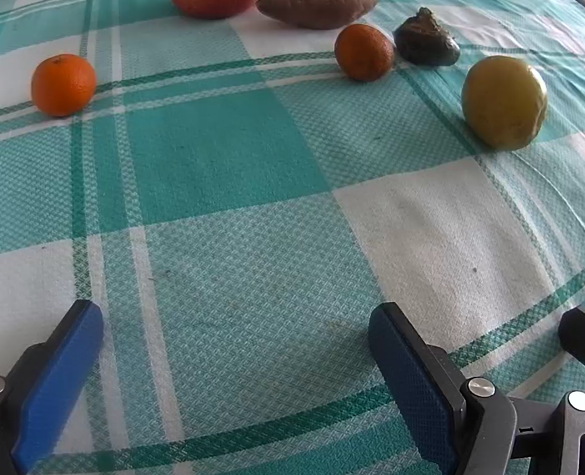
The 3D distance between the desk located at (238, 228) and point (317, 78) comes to 10.4 centimetres.
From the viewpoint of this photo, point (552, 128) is 20.5 centimetres away.
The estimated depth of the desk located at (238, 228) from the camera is 13.8 centimetres.
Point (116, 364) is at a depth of 10.6 centimetres.
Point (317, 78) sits 19.4 centimetres from the camera.
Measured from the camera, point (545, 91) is 15.6 centimetres away.
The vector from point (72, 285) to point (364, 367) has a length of 10.0 centimetres.
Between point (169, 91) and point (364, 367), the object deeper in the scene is point (169, 91).
